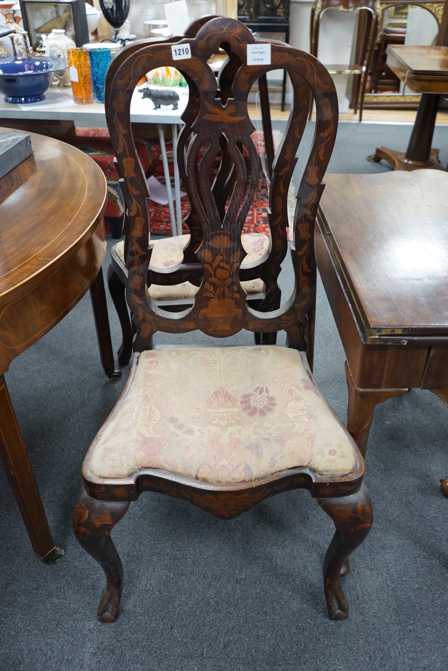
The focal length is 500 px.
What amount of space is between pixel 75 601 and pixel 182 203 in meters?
2.33

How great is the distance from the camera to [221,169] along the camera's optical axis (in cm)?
133

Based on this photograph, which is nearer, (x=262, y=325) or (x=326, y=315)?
(x=262, y=325)

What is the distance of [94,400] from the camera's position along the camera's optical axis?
1.75m

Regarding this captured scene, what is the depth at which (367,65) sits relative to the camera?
4105 millimetres

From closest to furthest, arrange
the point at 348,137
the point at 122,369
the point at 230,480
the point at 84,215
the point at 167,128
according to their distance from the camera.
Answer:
1. the point at 230,480
2. the point at 84,215
3. the point at 122,369
4. the point at 167,128
5. the point at 348,137

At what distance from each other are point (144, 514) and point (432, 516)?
796mm

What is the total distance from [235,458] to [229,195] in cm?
99

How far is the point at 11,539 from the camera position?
4.31 feet

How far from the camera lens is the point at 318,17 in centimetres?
397

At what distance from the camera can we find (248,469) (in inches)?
36.5

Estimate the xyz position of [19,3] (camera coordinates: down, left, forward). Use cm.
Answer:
(-184, 114, 275)

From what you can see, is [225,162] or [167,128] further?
[167,128]

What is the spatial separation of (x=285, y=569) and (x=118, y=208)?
78.0 inches

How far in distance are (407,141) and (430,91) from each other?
132 cm

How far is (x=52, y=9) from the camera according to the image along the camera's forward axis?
2559 mm

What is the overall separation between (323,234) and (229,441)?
571mm

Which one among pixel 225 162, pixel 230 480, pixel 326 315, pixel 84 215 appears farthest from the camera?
pixel 326 315

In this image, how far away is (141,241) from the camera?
1.04 metres

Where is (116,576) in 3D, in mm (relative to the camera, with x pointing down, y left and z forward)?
(533, 237, 1099)

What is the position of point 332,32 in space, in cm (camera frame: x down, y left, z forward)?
(-283, -101, 464)

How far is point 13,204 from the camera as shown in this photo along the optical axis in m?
1.15
